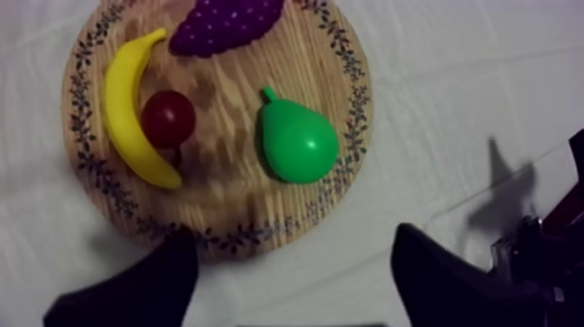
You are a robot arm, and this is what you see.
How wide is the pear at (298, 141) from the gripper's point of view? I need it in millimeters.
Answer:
My estimate is 77 millimeters.
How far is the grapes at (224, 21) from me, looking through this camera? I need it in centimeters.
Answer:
Around 29.7 centimeters.
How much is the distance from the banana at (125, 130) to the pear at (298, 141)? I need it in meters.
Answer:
Approximately 0.155 meters.
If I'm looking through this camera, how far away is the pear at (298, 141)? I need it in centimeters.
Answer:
The depth is 29.1 centimeters.
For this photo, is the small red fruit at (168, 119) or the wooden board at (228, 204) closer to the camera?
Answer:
The small red fruit is nearer the lens.
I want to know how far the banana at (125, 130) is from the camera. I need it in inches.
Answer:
Roughly 10.7 inches.
